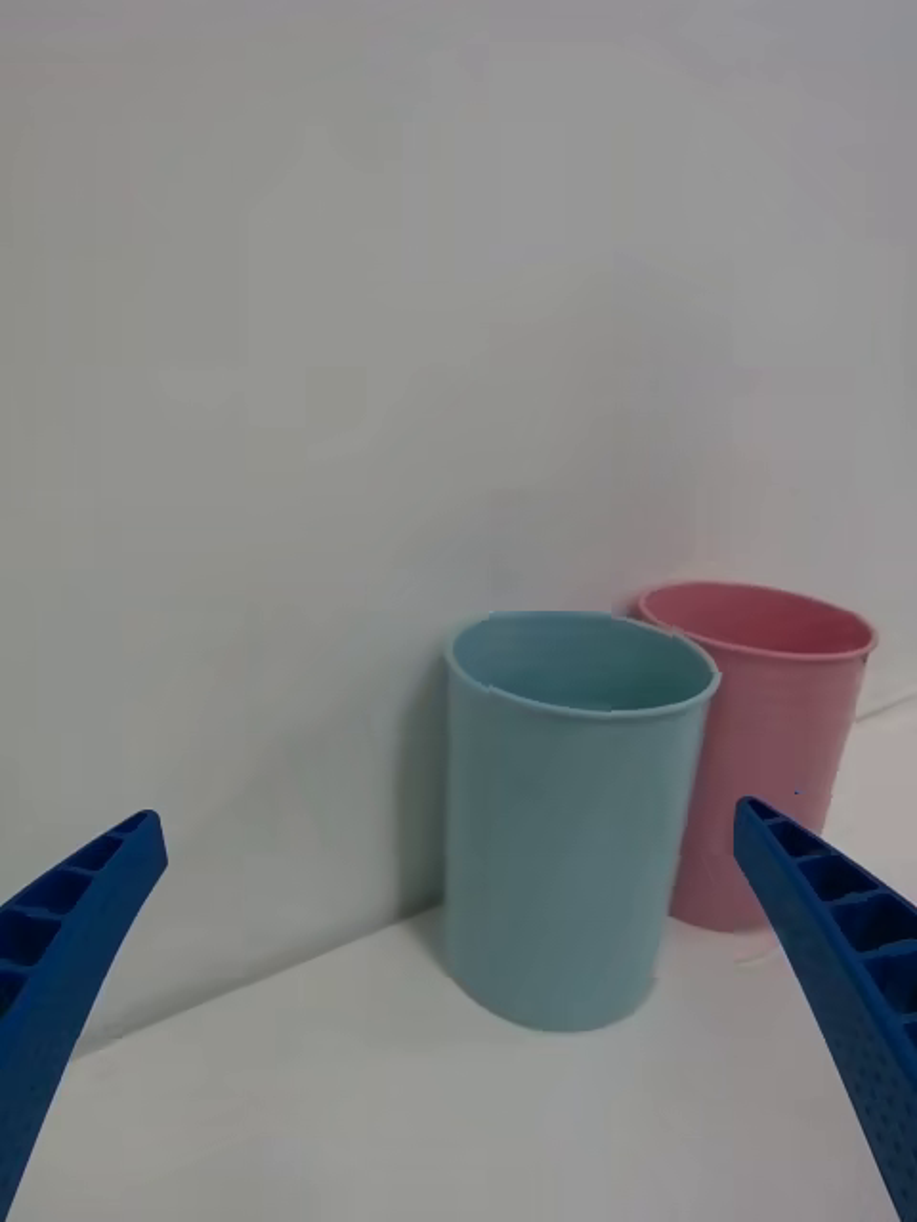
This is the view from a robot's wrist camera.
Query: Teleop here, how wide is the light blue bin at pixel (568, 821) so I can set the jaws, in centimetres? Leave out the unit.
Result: 14.5
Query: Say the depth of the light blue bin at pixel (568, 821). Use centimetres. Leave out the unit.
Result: 41.2
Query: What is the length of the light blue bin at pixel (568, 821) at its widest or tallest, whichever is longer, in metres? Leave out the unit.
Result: 0.268
